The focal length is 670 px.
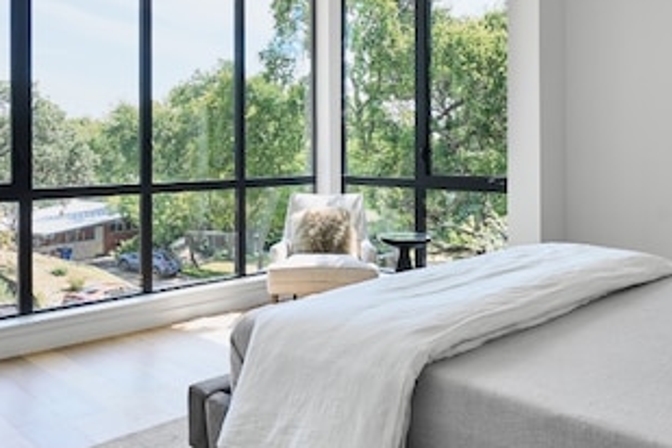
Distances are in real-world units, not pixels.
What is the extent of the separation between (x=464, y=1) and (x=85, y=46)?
8.68 feet

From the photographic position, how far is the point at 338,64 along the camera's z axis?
5.49 m

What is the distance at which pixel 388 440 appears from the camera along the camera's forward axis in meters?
1.61

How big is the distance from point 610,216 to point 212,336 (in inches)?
102

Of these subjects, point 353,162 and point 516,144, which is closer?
point 516,144

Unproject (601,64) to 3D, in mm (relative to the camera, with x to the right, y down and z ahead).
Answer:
(1649, -1011, 4209)

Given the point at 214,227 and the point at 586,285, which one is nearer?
the point at 586,285

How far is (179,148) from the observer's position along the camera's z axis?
4.76 m

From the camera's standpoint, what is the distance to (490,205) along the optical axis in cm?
472

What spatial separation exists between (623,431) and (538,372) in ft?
0.96

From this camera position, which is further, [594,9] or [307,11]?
[307,11]

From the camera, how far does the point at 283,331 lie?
1.94 metres

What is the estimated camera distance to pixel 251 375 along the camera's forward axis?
196 cm

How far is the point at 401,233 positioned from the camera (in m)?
5.10

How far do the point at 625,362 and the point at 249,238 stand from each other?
12.6 ft

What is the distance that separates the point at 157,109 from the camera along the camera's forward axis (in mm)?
4580

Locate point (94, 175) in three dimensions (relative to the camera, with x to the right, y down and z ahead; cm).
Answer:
(-158, -33, 427)

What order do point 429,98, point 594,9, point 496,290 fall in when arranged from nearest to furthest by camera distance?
point 496,290
point 594,9
point 429,98

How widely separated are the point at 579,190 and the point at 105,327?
123 inches

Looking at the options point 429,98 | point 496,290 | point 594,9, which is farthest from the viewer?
point 429,98

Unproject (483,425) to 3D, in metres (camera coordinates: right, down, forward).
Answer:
(0.32, 0.43, 1.55)

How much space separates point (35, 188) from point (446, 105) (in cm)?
286

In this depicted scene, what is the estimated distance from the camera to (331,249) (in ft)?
15.4
